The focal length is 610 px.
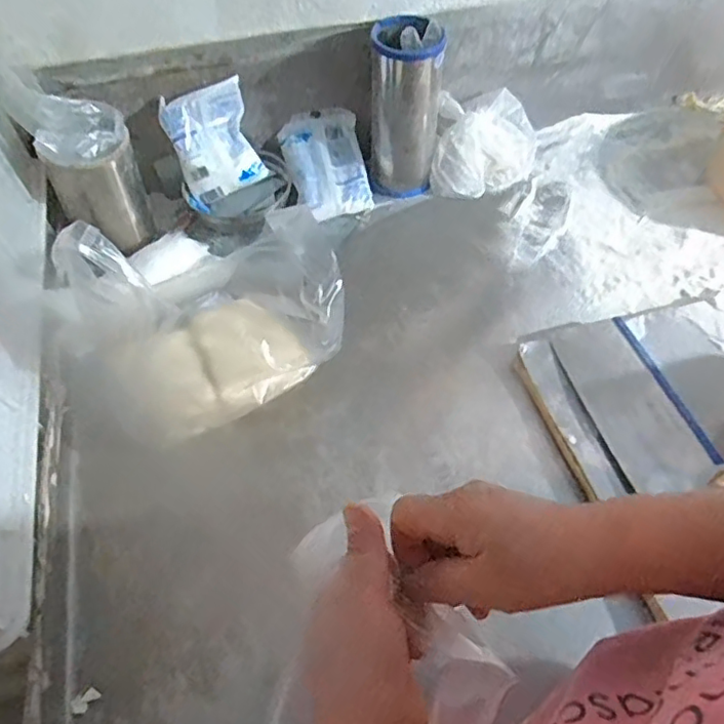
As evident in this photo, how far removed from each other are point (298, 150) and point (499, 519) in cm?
67.3

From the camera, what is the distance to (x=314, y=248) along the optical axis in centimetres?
60.3

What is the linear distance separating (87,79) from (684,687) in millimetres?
809

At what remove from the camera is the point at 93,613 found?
524 millimetres

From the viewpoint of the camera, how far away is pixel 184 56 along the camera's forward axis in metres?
0.745

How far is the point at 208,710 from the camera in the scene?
0.480 m

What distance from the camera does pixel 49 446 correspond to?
1.930 feet

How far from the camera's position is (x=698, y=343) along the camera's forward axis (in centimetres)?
71.9

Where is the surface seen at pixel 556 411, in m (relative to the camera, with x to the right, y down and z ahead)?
(0.208, 0.053, 0.651)

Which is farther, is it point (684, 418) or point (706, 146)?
point (706, 146)

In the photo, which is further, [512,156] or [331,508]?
[512,156]

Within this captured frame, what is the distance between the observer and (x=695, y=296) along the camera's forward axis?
0.788 m

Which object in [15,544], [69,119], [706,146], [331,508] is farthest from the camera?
[706,146]

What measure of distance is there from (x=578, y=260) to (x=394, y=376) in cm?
32.5

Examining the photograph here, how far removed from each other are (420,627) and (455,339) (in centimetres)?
43.9

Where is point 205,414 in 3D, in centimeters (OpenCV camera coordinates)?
(-15.2, 5.1, 59.2)

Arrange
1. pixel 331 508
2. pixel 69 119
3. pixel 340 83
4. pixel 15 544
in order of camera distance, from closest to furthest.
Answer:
pixel 15 544 → pixel 331 508 → pixel 69 119 → pixel 340 83

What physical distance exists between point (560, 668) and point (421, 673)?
0.790 feet

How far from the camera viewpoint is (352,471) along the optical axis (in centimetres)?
61.7

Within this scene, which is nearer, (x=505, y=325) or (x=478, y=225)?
(x=505, y=325)

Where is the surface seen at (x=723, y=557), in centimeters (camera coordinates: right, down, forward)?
(17.0, 9.2, 28.6)

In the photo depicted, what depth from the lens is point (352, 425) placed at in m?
0.651

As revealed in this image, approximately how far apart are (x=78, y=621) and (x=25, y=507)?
0.108m
